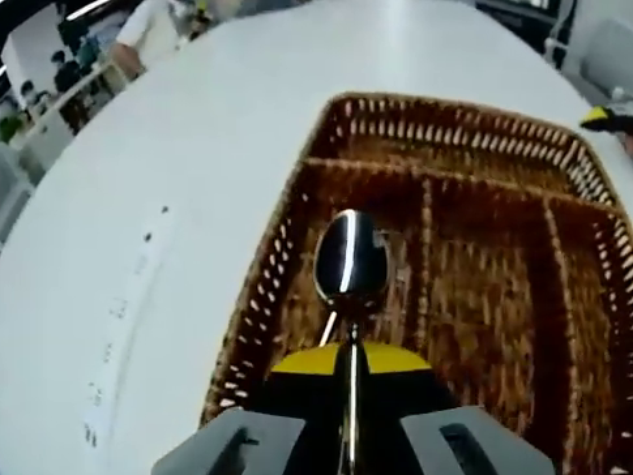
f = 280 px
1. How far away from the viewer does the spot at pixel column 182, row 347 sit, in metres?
0.165 m
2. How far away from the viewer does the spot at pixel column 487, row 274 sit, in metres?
0.155 m
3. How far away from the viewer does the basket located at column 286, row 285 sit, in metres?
0.174 m
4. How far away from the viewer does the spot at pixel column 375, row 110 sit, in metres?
0.222 m
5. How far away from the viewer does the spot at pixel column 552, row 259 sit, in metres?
0.116 m
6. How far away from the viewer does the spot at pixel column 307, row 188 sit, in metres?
0.185 m
